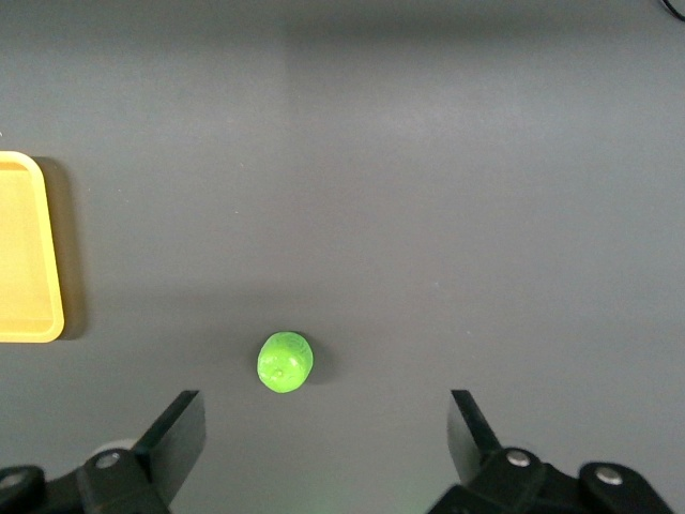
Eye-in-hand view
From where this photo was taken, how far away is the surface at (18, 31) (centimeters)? 53.3 centimeters.
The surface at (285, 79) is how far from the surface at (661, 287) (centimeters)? 58.9 centimeters.
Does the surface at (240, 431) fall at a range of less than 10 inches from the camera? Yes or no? No.
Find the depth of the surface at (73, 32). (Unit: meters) 0.531 meters.
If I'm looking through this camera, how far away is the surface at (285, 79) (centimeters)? 53.4 centimeters.
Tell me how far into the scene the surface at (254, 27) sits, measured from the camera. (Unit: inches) 20.6 inches.
